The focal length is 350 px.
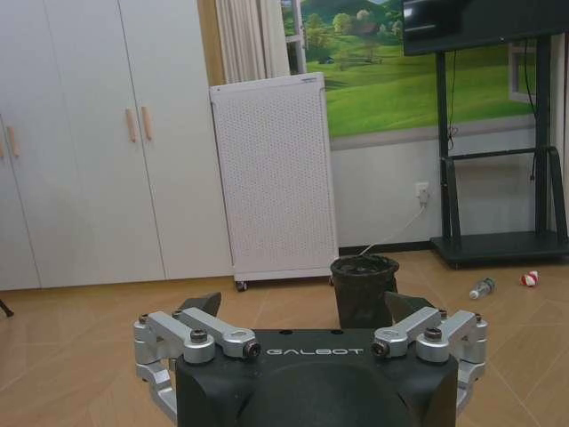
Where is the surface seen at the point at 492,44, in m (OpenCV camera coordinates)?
(1.044, -0.883, 1.754)

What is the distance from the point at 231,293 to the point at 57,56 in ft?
4.922

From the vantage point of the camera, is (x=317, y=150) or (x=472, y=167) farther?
(x=472, y=167)

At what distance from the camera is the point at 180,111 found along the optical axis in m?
1.740

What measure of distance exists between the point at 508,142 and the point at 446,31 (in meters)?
0.761

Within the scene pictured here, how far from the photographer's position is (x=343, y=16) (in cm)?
202.3

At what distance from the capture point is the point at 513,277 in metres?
1.641

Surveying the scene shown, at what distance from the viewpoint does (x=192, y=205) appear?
1826mm

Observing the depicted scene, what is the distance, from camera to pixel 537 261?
5.890 feet

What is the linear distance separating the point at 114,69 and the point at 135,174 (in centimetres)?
53.1

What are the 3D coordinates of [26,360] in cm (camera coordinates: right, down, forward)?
(-99.6, 54.5, 131.4)

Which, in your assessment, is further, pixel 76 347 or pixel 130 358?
pixel 76 347

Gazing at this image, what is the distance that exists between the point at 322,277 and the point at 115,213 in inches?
46.21

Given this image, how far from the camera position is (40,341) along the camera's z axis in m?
1.472

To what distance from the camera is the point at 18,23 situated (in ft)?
5.716

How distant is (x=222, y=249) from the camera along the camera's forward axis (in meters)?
1.850

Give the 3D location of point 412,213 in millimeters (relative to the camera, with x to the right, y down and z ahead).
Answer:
(790, -31, 2190)

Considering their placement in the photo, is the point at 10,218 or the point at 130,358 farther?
the point at 10,218

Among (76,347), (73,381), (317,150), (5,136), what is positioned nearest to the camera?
(73,381)

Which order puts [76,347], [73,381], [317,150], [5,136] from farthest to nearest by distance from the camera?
[5,136]
[317,150]
[76,347]
[73,381]

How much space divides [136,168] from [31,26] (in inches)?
34.26

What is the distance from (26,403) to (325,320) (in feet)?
3.378

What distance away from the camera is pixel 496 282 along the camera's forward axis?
160.5 cm
